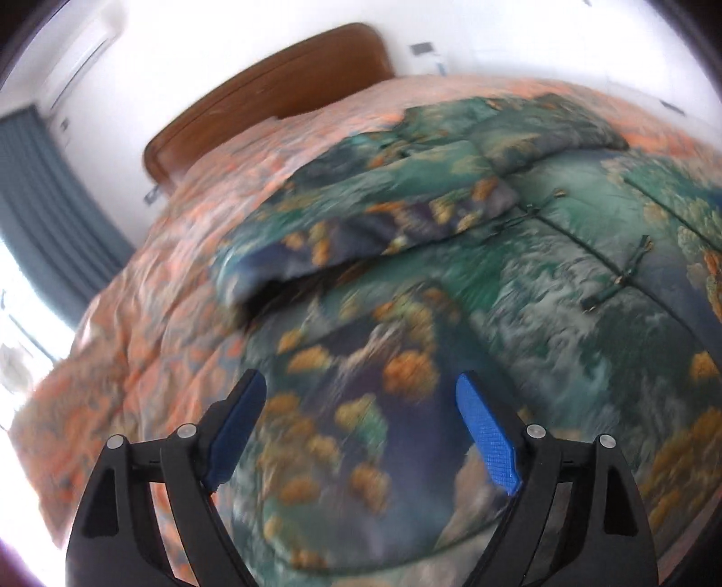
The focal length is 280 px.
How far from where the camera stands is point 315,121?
1061 mm

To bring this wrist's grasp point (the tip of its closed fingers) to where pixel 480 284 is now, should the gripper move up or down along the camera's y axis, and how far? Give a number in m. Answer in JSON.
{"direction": "up", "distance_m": 0.041}

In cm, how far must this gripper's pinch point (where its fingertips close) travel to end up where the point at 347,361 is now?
3.6

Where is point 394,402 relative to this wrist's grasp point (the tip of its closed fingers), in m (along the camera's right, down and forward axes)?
(0.019, 0.020, 0.003)

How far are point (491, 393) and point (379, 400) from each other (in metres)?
0.07

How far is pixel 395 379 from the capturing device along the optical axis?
0.466 feet

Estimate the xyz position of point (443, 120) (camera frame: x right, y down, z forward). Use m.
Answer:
(0.137, -0.283, 0.366)

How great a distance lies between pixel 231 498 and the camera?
5.14 inches

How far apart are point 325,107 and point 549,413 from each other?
5.207 ft

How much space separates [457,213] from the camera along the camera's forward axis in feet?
0.69

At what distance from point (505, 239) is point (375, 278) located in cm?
10.5

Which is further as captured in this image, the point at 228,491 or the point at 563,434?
the point at 228,491

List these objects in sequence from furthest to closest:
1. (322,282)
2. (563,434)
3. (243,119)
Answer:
(243,119), (322,282), (563,434)

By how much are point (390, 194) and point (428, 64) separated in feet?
6.57

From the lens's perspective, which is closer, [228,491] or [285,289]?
[228,491]

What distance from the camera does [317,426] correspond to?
14.1 cm

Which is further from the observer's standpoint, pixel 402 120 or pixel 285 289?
pixel 402 120

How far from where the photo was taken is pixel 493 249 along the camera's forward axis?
0.589 ft

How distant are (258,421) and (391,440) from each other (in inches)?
3.73

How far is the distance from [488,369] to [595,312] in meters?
0.08

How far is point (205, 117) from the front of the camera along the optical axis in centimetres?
122.5

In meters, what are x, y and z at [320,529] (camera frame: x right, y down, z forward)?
(-0.019, 0.114, 0.097)

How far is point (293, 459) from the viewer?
132 mm

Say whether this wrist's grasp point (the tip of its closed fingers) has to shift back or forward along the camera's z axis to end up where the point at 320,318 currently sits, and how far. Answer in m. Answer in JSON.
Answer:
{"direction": "forward", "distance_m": 0.072}

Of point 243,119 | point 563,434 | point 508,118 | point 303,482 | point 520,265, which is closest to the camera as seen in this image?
point 563,434

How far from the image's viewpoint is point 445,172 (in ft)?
0.78

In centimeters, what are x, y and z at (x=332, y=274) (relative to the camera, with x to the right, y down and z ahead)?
(-2.3, -1.7, 23.3)
